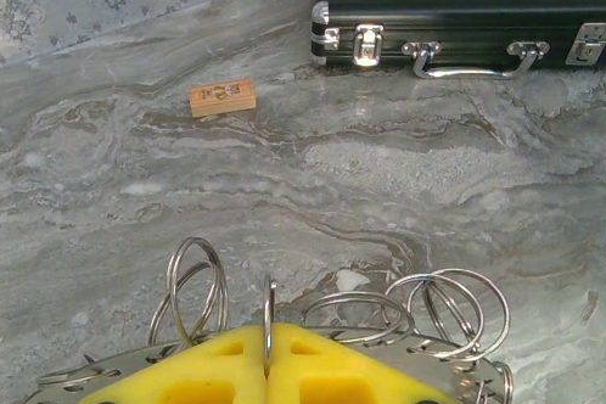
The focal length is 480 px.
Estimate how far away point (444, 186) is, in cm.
36.8
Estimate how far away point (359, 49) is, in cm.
44.3
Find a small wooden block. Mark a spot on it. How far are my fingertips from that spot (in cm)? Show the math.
Where the fingertips would meet: at (263, 353), depth: about 9.3 cm
Small wooden block: at (228, 96), depth: about 43.9 cm
Forward = object depth - fingertip depth = 43.9 - 9.3 = 34.6 cm
Right of the fingertips: about -2.7 cm
Down from the fingertips: about -10.5 cm
Total distance = sqrt(forward^2 + right^2 + down^2) = sqrt(34.6^2 + (-2.7)^2 + (-10.5)^2) = 36.3 cm
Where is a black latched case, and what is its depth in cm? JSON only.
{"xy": [503, 1], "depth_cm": 42.2}
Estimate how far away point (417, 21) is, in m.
0.424
